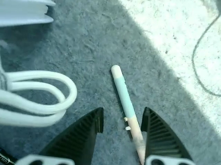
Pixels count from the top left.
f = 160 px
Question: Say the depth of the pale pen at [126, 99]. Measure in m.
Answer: 0.180 metres

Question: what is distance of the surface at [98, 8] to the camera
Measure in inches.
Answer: 6.8 inches

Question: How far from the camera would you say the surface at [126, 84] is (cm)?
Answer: 18.6 centimetres

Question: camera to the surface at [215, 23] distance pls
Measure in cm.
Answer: 19.1 centimetres

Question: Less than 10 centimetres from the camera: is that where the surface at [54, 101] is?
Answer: no

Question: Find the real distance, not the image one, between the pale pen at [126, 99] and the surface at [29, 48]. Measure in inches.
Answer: 4.8 inches

